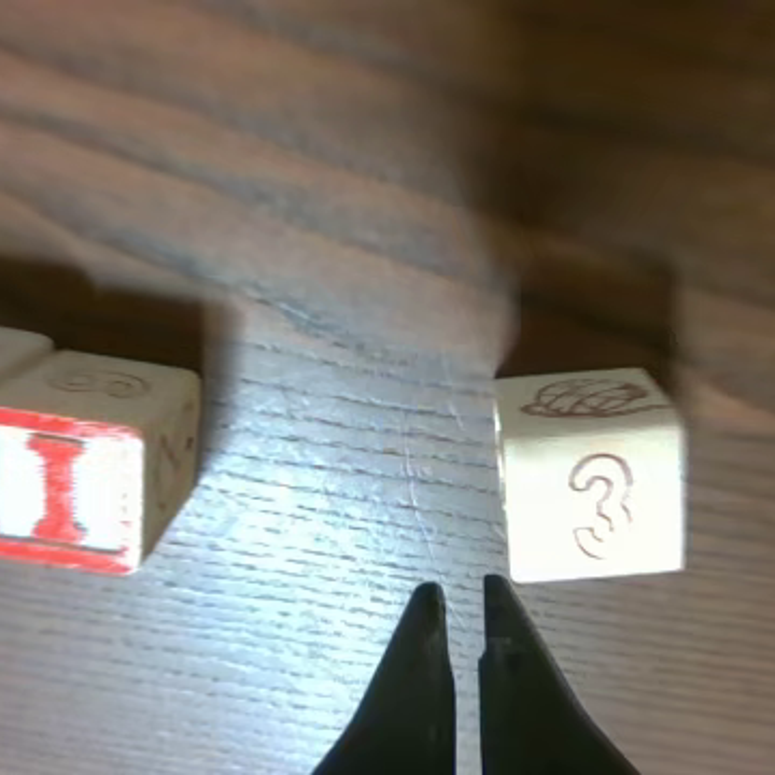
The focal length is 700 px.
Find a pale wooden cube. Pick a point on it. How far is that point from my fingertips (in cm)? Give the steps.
Where the fingertips would meet: at (443, 640), depth ≈ 9.5 cm
Pale wooden cube: at (588, 423), depth ≈ 11.9 cm
Ahead = object depth - fingertip depth = 11.9 - 9.5 = 2.4 cm
Right of the fingertips ≈ 2.5 cm
Down from the fingertips ≈ -2.8 cm
Distance = sqrt(ahead^2 + right^2 + down^2) = sqrt(2.4^2 + 2.5^2 + (-2.8)^2) = 4.5 cm
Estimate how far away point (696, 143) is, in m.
0.13
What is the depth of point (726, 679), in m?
0.17
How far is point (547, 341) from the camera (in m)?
0.14
